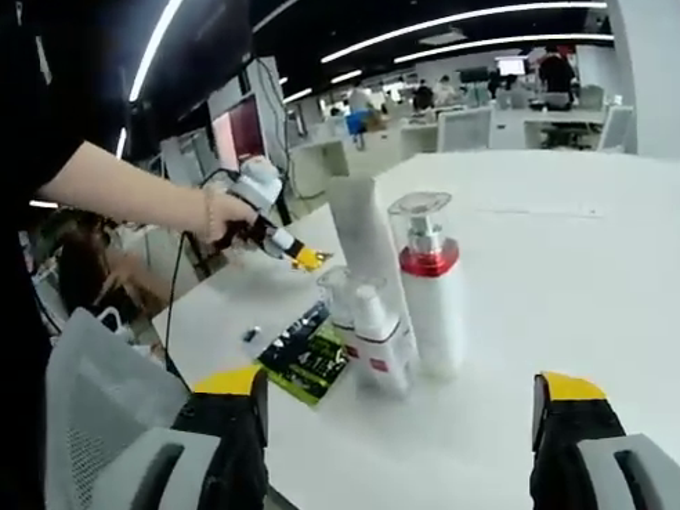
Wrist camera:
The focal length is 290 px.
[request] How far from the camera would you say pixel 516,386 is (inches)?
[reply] 8.0 inches
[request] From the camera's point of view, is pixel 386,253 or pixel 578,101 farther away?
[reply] pixel 578,101
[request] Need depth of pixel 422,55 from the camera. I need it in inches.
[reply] 174.8 inches
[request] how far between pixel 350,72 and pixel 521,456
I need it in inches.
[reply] 230.4 inches
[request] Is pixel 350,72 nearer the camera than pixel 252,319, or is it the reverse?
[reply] pixel 252,319
